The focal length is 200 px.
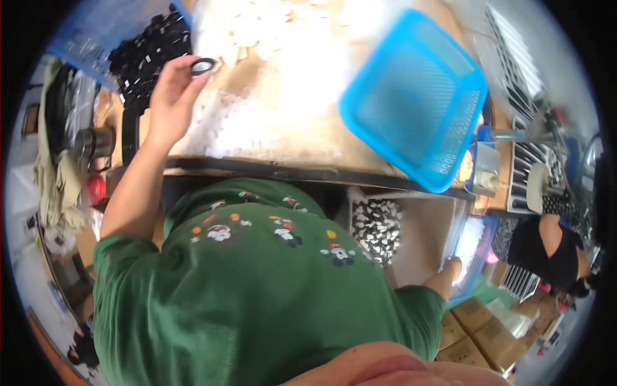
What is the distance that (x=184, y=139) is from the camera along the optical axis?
34.8 cm

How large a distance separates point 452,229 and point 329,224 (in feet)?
1.593

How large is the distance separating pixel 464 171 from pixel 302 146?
0.394 meters

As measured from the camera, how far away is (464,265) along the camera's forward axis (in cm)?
67.8

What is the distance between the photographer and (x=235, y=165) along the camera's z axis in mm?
372

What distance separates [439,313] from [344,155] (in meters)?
0.381

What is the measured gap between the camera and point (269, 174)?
1.262ft

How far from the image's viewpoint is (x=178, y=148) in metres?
0.352

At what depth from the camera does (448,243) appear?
533 mm

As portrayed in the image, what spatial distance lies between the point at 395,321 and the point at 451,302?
0.830 meters

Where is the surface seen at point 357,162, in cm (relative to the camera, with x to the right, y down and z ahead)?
(10.2, -8.4, 38.5)

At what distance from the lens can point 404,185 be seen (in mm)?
374

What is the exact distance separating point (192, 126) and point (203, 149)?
0.205 feet

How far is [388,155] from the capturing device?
31.4cm

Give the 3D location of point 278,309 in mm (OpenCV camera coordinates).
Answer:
(-22, 82, 136)

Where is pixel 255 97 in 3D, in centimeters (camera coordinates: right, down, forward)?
(-10.1, -20.4, 33.3)

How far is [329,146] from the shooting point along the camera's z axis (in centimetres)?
37.4
